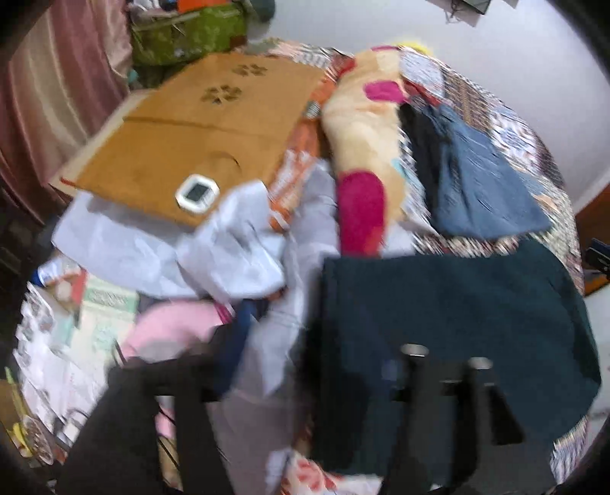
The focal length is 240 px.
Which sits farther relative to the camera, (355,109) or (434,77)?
(434,77)

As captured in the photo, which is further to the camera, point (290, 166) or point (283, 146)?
point (290, 166)

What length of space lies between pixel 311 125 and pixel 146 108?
0.334 metres

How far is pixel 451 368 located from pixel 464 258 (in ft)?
0.610

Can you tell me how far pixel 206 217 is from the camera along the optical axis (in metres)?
0.237

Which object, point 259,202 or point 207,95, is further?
point 207,95

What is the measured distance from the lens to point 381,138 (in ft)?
1.060

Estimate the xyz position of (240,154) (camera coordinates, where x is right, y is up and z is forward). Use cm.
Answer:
(-9.0, 12.3, 29.3)

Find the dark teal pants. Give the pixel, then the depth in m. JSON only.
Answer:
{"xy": [450, 316], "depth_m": 0.162}

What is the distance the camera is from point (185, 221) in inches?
9.39

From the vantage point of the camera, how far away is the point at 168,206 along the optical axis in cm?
24.3

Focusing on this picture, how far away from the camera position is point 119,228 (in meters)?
0.295

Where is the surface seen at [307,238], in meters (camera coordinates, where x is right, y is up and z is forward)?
(0.001, 0.008, 0.255)

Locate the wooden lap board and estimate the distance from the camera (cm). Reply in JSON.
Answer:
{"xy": [183, 137], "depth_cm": 29.1}

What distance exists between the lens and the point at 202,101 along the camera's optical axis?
0.337m

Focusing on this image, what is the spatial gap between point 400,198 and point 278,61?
19.31 inches

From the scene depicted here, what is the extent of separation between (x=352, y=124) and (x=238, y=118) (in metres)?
0.181

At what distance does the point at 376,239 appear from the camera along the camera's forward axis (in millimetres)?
239

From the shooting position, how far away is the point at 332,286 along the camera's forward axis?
0.181 meters
